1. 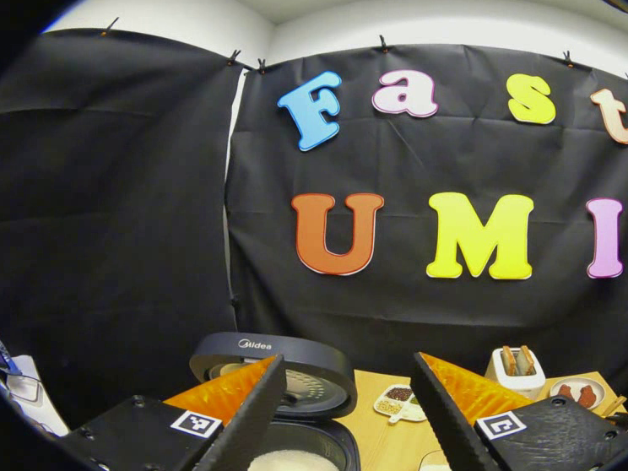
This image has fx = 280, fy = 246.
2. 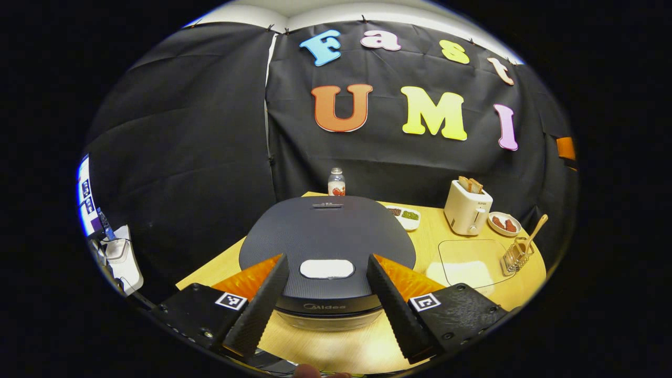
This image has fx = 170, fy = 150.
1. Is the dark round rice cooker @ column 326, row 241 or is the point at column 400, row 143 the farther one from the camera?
point at column 400, row 143
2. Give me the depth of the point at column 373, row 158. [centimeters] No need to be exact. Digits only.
77
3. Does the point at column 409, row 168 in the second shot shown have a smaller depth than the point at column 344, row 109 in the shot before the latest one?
Yes.
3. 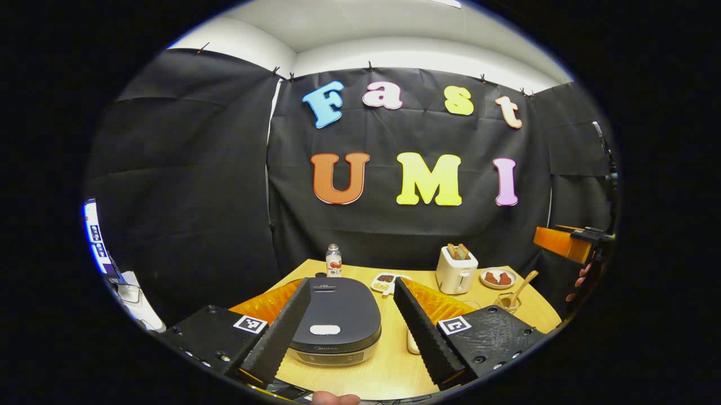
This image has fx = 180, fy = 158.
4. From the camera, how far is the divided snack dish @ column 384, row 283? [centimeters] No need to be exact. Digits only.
63
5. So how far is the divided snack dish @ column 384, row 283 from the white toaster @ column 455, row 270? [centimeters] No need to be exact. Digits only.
28
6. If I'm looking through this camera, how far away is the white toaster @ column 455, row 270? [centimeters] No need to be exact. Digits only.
50
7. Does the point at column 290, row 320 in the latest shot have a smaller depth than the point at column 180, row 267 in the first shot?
Yes.
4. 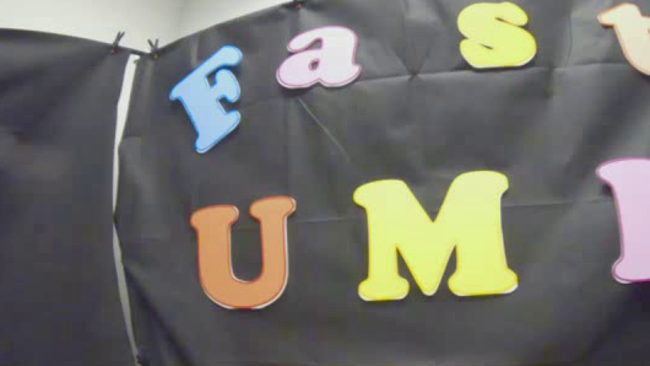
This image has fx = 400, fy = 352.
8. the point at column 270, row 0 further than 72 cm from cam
Yes.
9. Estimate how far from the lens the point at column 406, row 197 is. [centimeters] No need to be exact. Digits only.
88
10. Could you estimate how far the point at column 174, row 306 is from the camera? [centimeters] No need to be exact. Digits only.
97
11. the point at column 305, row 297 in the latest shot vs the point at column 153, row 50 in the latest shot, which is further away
point at column 153, row 50 in the latest shot
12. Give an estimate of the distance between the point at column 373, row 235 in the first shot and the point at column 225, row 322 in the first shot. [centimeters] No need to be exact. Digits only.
69
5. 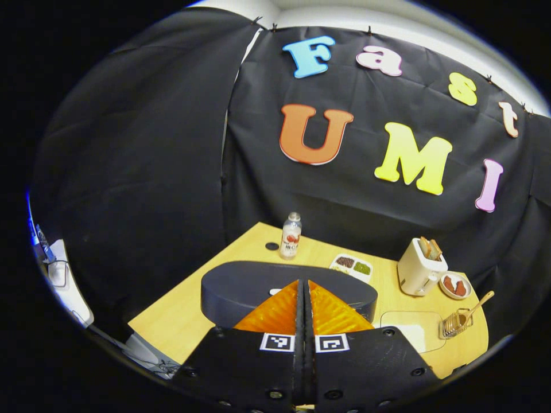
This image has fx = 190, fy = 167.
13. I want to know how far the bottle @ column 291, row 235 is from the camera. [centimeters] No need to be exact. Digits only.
56
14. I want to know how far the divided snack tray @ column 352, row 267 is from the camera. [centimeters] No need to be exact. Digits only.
56
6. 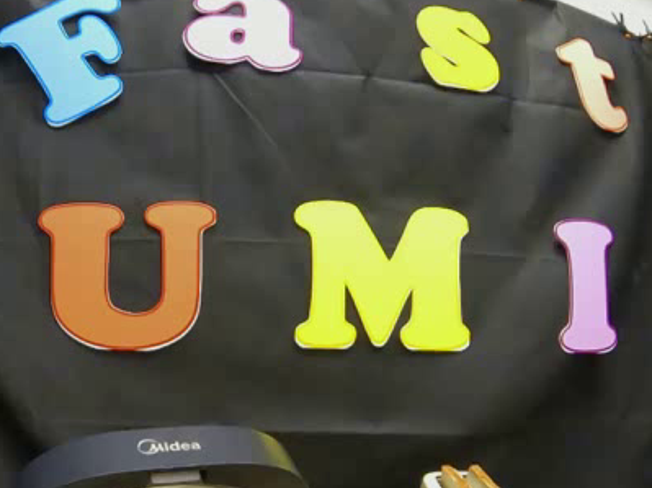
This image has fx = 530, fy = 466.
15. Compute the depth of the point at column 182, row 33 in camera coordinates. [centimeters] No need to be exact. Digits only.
93
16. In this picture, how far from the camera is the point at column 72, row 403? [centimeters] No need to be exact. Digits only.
79
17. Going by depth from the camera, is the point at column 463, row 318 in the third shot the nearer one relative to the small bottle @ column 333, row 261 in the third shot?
Yes.
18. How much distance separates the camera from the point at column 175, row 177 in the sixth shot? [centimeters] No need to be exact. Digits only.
90
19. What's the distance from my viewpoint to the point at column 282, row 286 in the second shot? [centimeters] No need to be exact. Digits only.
12
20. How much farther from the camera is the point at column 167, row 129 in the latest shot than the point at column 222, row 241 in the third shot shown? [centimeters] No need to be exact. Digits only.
24
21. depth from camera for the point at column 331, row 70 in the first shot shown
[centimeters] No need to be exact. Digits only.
86
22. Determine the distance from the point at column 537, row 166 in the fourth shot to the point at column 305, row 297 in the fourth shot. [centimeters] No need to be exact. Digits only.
64
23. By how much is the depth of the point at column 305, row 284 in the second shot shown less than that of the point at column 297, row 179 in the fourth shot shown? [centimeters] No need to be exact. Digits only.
85
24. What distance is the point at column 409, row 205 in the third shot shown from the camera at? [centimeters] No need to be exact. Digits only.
85
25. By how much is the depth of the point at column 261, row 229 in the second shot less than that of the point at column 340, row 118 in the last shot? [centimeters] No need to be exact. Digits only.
75
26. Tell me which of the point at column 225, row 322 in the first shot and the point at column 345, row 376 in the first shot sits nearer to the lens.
point at column 345, row 376 in the first shot
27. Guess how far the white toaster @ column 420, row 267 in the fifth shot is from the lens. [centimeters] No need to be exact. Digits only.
38
